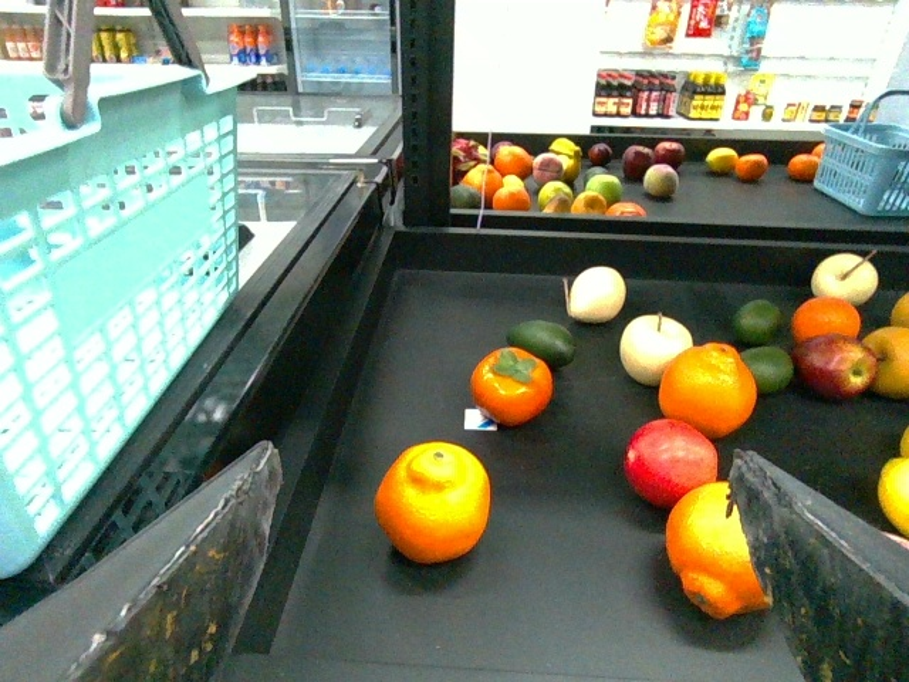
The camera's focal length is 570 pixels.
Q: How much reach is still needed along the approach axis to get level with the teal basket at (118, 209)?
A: 23.5cm
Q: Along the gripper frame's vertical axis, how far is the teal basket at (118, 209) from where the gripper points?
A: 2.2cm down
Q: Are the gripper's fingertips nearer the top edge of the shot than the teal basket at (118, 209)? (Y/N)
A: N
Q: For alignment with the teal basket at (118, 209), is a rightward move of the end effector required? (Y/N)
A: N
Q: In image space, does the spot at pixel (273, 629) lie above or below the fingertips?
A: below
